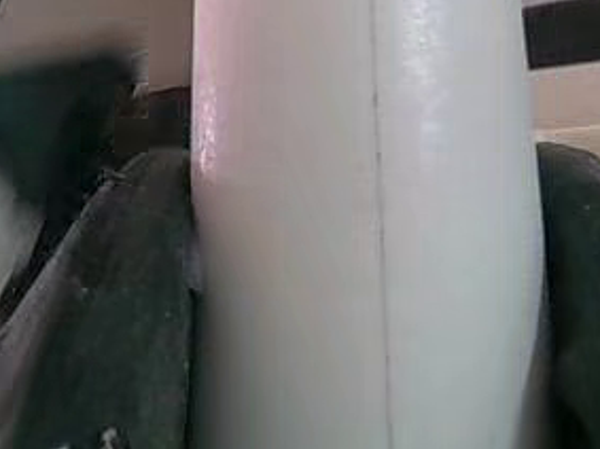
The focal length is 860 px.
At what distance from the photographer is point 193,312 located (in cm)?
7.8

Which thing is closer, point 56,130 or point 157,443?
point 157,443

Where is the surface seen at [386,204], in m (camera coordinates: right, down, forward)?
(0.007, -0.002, 0.072)

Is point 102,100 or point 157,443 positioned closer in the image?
point 157,443

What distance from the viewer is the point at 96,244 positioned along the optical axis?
0.072 meters

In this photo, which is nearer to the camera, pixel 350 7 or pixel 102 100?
pixel 350 7

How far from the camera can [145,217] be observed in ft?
0.248

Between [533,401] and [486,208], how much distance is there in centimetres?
1.6

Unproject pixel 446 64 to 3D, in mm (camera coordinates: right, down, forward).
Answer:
(13, -14, 74)

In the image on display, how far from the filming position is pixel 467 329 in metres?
0.071

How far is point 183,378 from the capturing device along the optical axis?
75 millimetres

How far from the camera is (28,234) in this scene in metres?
0.142

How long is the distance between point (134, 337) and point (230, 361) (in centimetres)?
1.2

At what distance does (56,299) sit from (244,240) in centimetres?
1.7

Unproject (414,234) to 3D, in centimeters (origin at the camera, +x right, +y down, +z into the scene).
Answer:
(0.9, 0.1, 7.1)

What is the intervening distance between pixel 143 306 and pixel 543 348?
3.3 cm

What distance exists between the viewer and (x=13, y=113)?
0.466 feet

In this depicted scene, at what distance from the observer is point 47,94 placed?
14.6cm

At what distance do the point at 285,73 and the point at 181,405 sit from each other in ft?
0.099

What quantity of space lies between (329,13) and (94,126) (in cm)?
8.5

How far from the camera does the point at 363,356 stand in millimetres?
70
